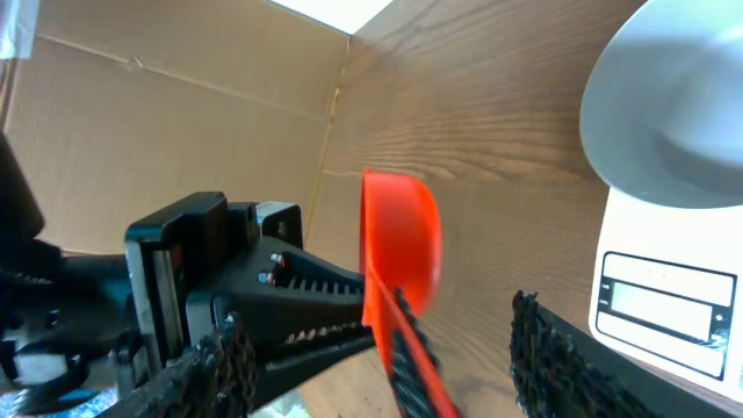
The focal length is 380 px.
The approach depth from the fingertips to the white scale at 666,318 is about 9.8 centimetres.
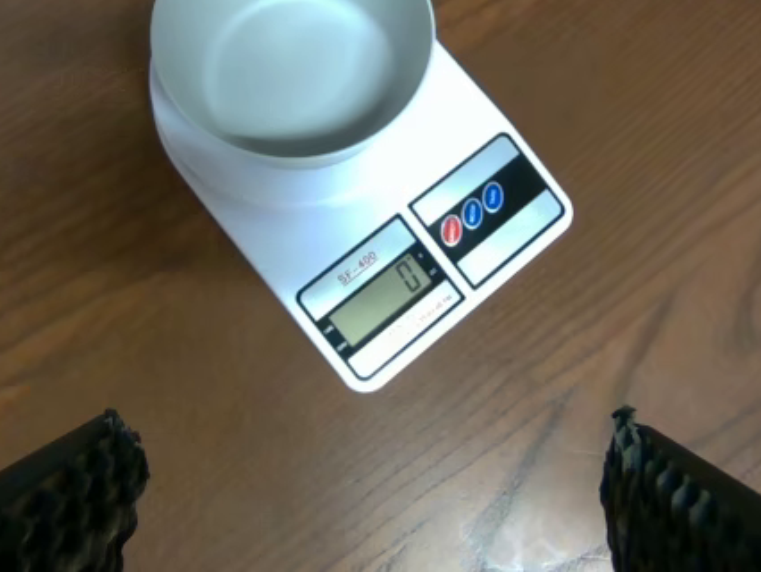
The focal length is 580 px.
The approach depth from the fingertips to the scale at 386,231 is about 19.8 centimetres.
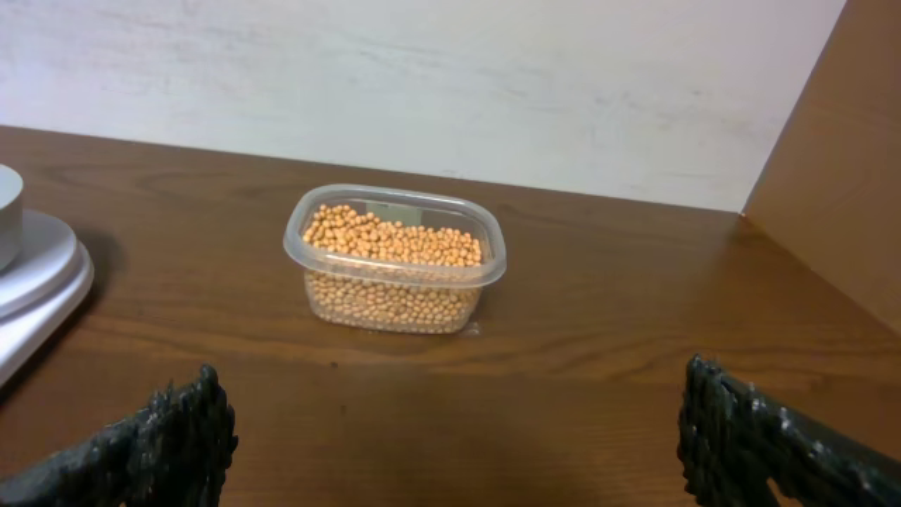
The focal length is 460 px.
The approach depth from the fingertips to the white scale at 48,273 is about 18.5 centimetres.
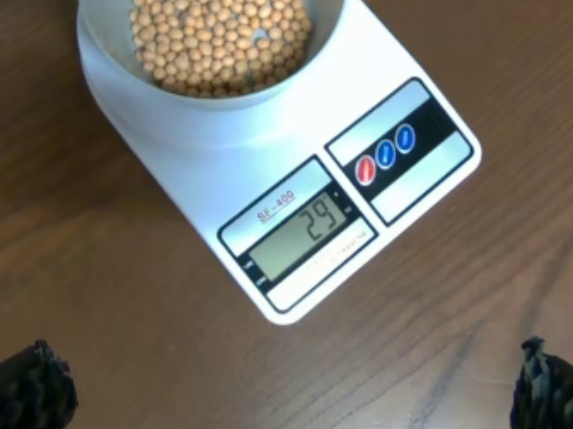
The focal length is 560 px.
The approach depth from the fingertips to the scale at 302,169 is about 19.9 centimetres.
